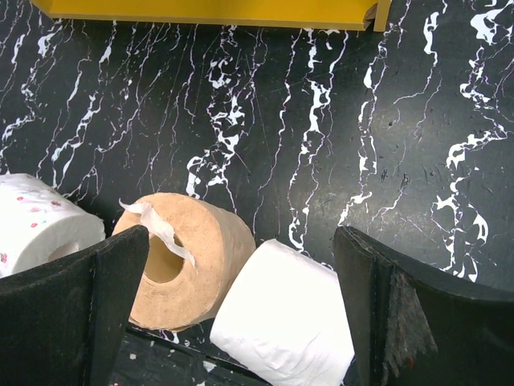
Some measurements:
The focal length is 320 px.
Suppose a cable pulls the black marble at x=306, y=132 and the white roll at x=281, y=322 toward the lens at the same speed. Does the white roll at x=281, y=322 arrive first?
Yes.
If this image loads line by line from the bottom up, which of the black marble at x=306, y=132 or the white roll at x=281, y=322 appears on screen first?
The white roll.
